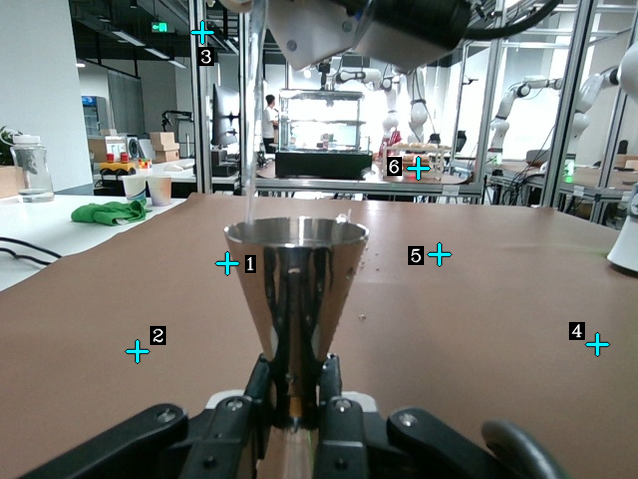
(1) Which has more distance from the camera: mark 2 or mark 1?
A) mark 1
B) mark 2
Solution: A
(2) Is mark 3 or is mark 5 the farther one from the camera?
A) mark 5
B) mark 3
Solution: B
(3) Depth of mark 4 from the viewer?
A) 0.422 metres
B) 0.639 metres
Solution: A
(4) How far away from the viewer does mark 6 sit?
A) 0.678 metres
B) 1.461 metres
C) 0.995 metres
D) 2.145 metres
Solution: D
